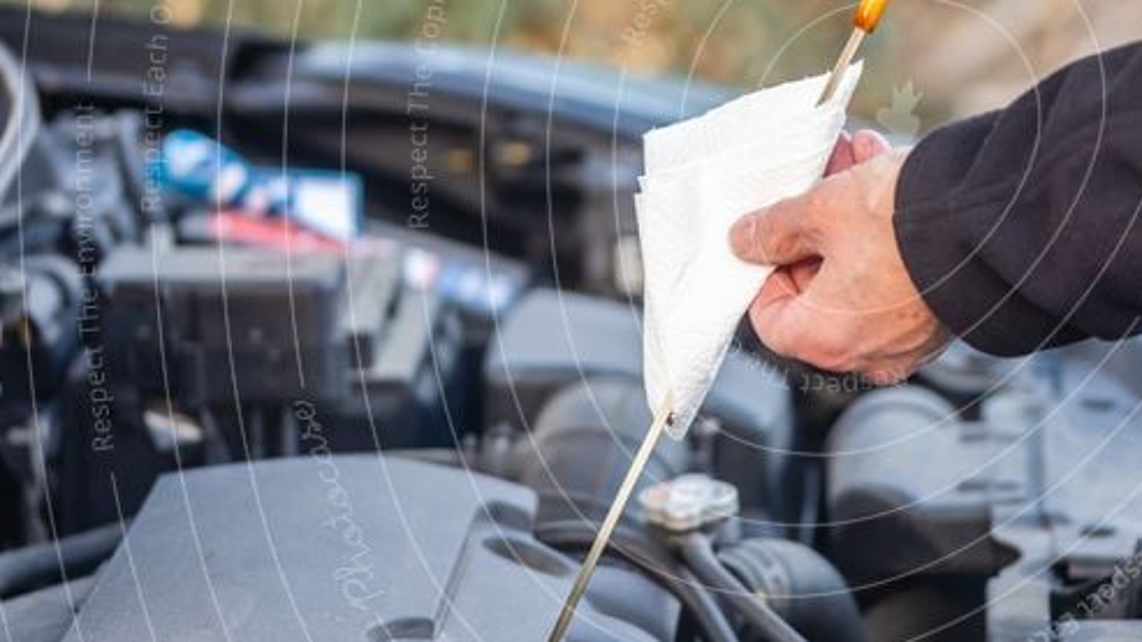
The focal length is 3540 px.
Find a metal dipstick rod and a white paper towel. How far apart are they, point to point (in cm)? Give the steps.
Metal dipstick rod: at (867, 19), depth ≈ 139.7 cm
White paper towel: at (705, 216), depth ≈ 138.2 cm
Offset in the image plane ≈ 10.0 cm
Depth offset = 139.7 - 138.2 = 1.5 cm
Distance = sqrt(offset in the image plane^2 + depth offset^2) = sqrt(10.0^2 + 1.5^2) = 10.1 cm
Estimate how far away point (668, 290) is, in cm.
138.7
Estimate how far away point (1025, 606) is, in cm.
153.7
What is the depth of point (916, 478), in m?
1.679
